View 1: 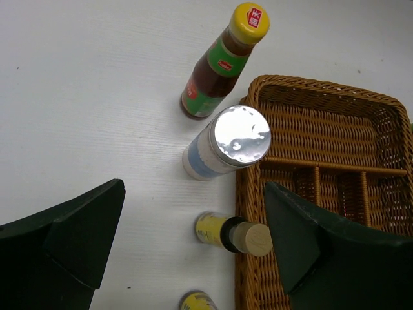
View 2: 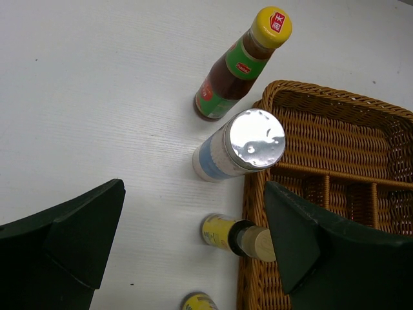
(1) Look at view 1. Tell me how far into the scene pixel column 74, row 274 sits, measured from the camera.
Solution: 95 mm
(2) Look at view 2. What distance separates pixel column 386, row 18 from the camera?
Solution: 527 mm
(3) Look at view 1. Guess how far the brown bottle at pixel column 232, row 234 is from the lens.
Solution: 240 mm
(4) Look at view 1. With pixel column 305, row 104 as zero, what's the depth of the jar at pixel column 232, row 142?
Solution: -195 mm
